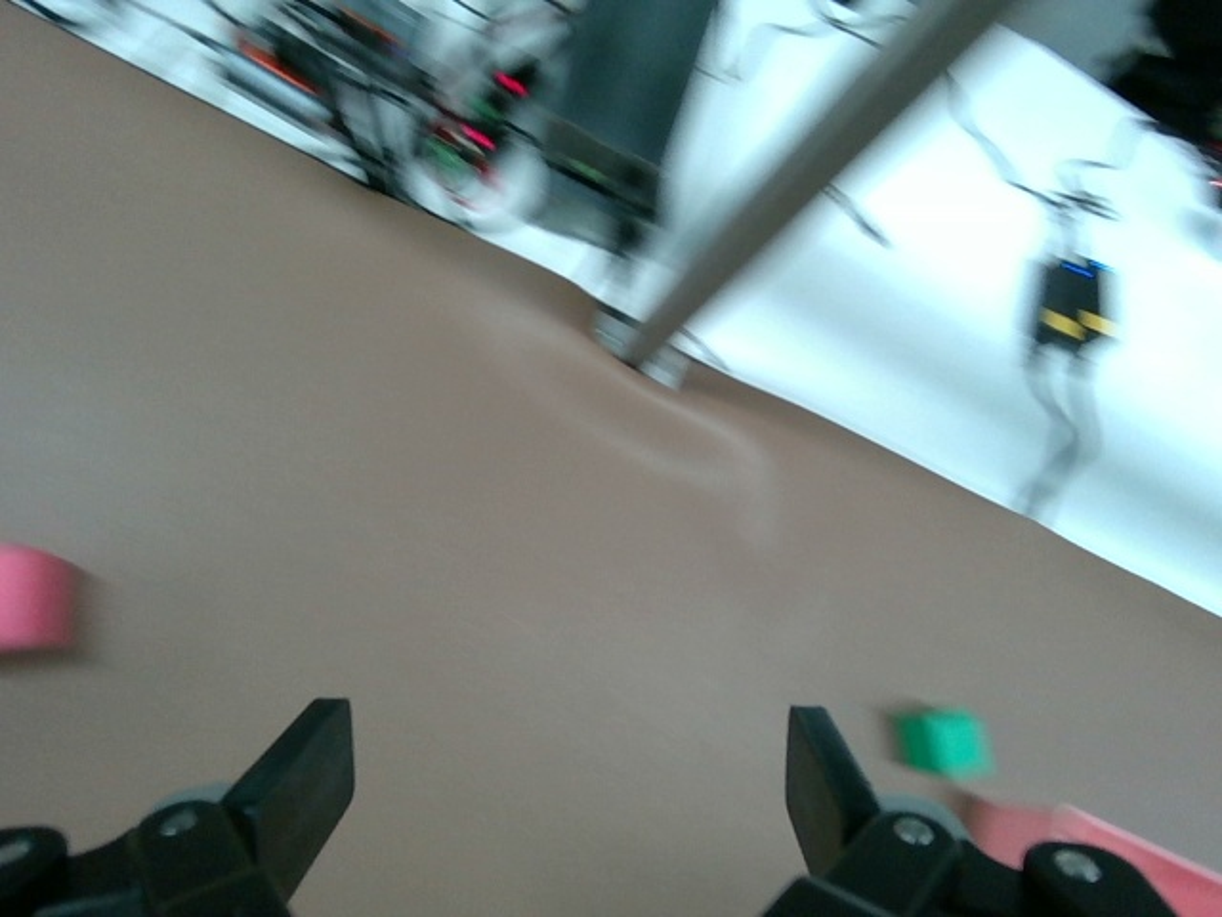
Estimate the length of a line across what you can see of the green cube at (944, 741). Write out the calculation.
Real size ≈ 5.6 cm
Opposite edges: (944, 709), (944, 774)
Size in the image = 774 − 709 = 65 px
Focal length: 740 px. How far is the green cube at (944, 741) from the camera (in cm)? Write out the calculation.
Depth = focal length × real size ÷ size in the image = 740 × 5.6 ÷ 65 = 63.8 cm
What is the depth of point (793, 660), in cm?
68.0
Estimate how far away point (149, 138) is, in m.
0.600
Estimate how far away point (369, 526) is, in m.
0.588
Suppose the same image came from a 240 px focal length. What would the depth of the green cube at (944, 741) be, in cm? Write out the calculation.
Depth = focal length × real size ÷ size in the image = 240 × 5.6 ÷ 65 = 20.7 cm
